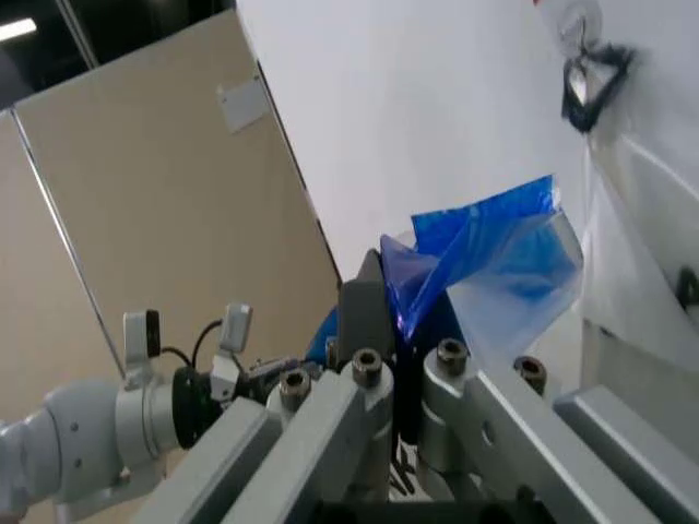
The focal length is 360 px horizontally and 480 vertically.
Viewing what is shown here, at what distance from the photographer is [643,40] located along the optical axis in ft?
0.975

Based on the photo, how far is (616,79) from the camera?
318 mm

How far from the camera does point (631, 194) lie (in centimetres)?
33.3

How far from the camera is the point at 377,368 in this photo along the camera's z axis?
0.292 feet

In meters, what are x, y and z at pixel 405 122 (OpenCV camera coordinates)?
(0.105, -0.191, 0.615)

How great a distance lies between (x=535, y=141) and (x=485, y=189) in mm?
99

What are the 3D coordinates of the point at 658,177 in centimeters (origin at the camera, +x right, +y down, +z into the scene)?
(28.2, -6.2, 31.4)

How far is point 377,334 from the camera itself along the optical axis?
0.345 feet

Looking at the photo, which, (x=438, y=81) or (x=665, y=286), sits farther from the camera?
(x=438, y=81)

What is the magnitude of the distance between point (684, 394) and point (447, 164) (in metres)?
0.351

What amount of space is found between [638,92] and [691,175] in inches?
2.70

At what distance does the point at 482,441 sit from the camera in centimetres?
8.0

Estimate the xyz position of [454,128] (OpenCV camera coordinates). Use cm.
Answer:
(16.2, -15.6, 52.1)

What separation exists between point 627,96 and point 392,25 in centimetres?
35.1

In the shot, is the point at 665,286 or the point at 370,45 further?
the point at 370,45

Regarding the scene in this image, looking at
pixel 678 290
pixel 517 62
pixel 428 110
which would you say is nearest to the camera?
pixel 678 290

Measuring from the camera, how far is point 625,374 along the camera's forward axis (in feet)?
1.166

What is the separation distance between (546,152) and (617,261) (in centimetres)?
11.6

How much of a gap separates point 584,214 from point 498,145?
12.4 centimetres

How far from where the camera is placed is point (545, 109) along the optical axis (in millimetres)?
392

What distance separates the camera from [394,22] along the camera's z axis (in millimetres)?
553

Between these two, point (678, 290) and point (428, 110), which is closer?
point (678, 290)

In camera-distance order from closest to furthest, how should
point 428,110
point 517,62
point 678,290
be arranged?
point 678,290 < point 517,62 < point 428,110
